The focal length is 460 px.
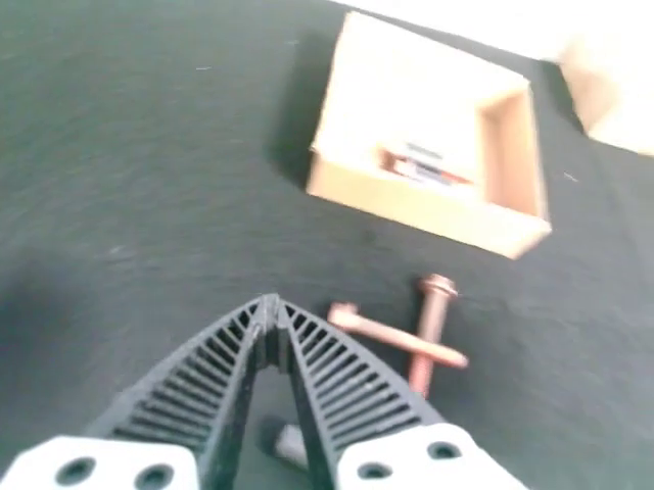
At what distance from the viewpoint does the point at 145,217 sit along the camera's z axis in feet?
0.86

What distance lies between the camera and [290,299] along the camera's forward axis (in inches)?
10.27

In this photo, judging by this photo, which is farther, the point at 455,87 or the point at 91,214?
the point at 455,87

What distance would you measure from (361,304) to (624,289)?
0.19m

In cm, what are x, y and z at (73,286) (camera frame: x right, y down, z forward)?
(-12.2, 2.5, 23.4)

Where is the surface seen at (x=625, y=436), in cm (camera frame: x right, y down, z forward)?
(18.0, 11.6, 26.9)

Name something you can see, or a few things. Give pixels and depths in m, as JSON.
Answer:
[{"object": "open cardboard box", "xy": [504, 133], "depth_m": 0.363}]

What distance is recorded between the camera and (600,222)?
0.35 metres

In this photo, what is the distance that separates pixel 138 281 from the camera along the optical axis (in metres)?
0.24

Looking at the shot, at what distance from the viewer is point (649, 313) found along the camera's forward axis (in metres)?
0.32

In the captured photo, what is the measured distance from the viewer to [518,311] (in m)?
0.29

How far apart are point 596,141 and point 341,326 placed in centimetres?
29.7

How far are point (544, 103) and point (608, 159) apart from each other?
7.1cm

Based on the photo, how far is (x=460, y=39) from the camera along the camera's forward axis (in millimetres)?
451

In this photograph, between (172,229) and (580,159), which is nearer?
(172,229)

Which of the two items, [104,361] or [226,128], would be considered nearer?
[104,361]

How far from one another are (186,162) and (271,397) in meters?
0.15

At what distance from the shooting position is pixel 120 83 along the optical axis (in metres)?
0.31
